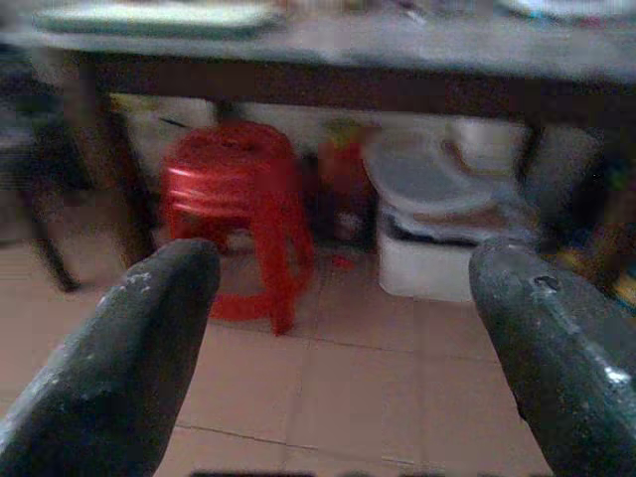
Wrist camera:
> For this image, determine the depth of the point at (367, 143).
1.18 metres
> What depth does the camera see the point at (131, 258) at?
0.91 metres
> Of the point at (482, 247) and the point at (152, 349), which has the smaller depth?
the point at (152, 349)
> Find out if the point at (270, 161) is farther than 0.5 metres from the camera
yep
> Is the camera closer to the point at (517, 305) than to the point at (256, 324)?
yep
